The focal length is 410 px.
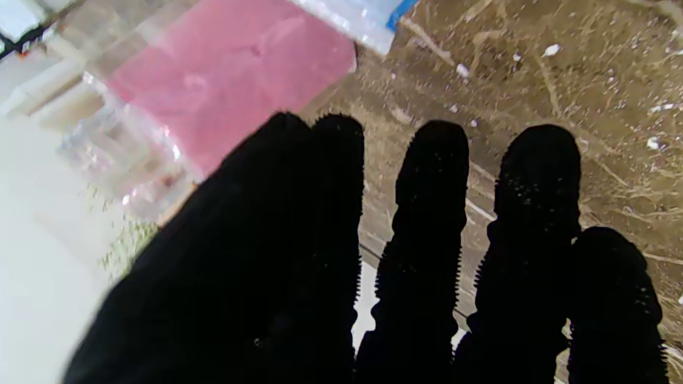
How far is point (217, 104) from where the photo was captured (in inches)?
6.59

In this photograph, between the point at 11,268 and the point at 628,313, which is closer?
the point at 628,313

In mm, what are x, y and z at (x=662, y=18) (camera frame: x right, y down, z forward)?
(90, -49, 110)

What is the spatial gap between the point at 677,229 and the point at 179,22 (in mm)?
231

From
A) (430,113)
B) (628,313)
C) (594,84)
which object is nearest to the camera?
(628,313)

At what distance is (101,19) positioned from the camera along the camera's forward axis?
0.467 metres

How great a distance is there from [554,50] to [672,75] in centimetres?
3.7

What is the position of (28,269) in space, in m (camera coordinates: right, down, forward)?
(-0.529, 0.133, 0.713)

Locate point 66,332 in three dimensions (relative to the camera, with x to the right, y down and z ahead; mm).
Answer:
(-432, 222, 654)

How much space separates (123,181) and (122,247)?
0.619 metres

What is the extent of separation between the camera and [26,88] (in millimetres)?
929

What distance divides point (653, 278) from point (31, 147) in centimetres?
101.3

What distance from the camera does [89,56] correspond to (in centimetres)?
64.9

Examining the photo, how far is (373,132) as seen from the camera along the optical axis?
26.6 centimetres

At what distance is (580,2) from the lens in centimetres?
12.2

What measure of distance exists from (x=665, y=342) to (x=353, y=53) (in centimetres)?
25.1

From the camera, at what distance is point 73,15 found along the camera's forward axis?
526 mm

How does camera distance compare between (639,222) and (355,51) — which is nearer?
(639,222)

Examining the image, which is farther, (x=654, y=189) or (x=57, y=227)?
(x=57, y=227)

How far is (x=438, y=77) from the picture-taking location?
18.8cm

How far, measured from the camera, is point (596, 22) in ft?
0.404

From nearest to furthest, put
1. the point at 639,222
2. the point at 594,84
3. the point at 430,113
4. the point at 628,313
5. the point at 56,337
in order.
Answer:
the point at 628,313
the point at 594,84
the point at 639,222
the point at 430,113
the point at 56,337

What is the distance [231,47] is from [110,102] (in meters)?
0.054
